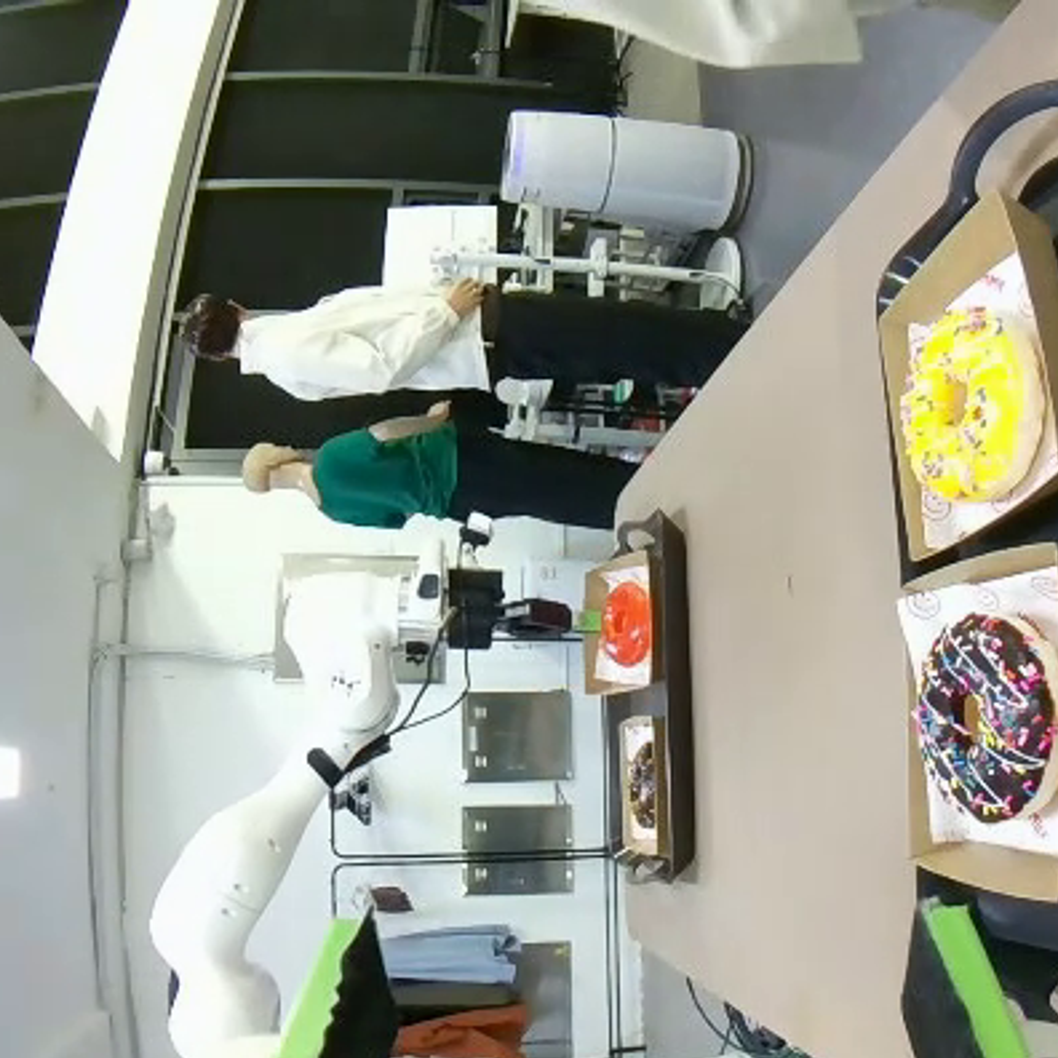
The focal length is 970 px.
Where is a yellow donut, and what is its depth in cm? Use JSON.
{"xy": [976, 386], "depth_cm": 40.7}
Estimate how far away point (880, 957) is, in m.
0.56
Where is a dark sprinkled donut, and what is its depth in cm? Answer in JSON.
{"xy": [987, 768], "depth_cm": 40.4}
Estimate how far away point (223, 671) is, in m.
4.21
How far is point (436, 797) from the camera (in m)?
4.30
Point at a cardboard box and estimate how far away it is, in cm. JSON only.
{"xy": [1000, 228], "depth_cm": 38.3}
